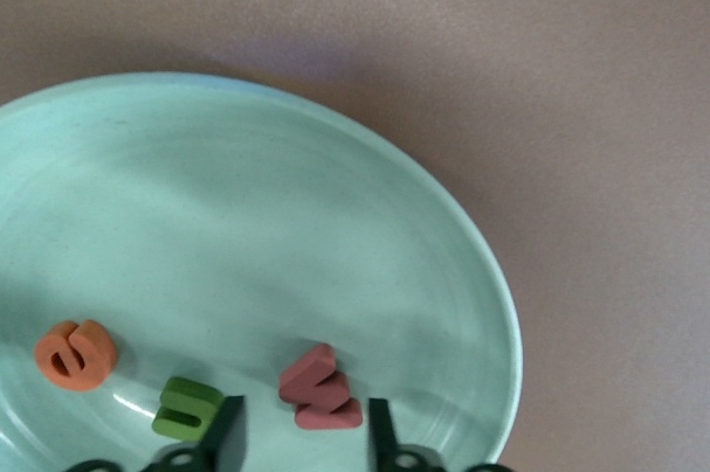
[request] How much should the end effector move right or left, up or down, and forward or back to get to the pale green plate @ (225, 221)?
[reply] Should be 1.0 inches to the left, 2.9 inches up and 0.5 inches back.
